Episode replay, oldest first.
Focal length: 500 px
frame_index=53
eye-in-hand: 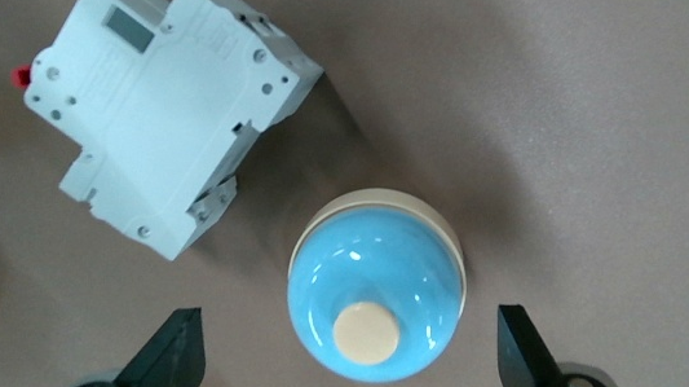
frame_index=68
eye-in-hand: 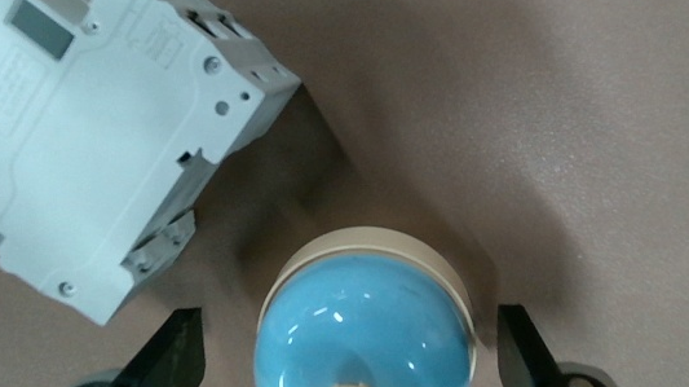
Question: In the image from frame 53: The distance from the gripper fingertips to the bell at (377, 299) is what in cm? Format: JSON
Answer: {"estimate_cm": 1.9}

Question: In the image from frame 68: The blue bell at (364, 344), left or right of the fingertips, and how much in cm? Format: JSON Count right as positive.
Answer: {"right_cm": 0.6}

